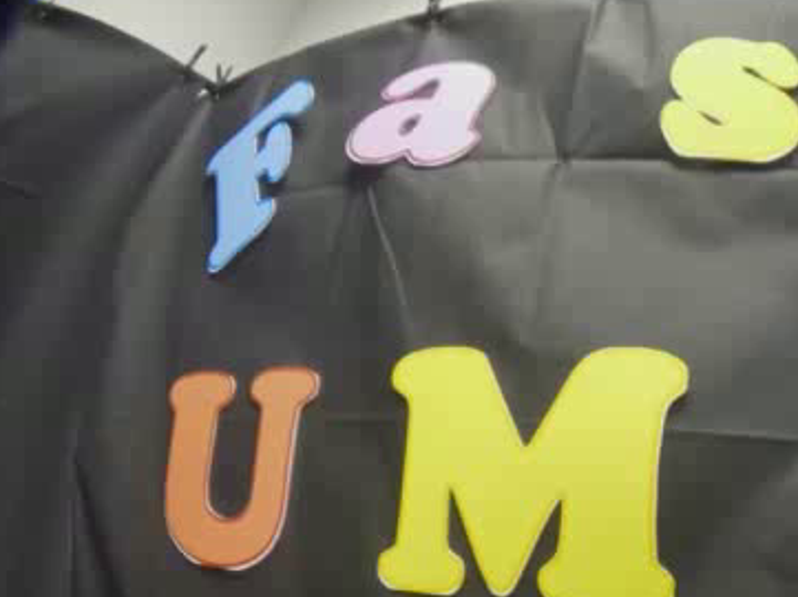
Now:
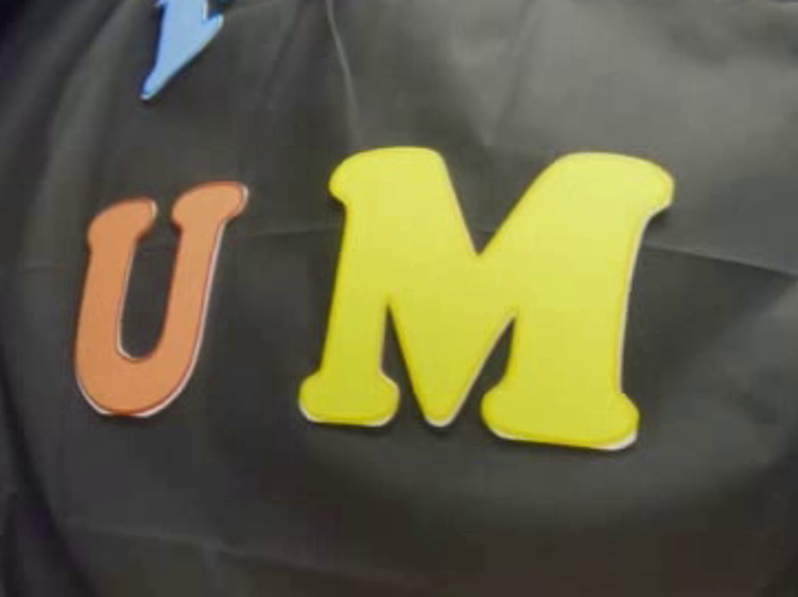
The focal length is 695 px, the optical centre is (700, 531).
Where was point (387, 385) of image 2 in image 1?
[455, 560]
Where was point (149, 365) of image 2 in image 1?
[238, 526]
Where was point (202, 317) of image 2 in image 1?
[285, 488]
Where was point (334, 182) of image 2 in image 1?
[395, 377]
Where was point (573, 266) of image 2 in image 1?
[608, 456]
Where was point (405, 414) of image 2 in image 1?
[471, 585]
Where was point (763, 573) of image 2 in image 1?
out of view
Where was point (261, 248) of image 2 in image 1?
[335, 432]
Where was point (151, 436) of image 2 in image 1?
[241, 587]
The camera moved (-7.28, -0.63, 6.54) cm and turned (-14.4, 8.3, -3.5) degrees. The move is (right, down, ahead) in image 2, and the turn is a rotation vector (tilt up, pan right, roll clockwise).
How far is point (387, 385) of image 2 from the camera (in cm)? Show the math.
Same point in image 1: (455, 560)
Lens distortion: too large to triangulate
Estimated depth ≈ 62.6 cm
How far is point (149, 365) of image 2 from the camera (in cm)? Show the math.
Same point in image 1: (238, 526)
Lens distortion: too large to triangulate
Estimated depth ≈ 59.1 cm
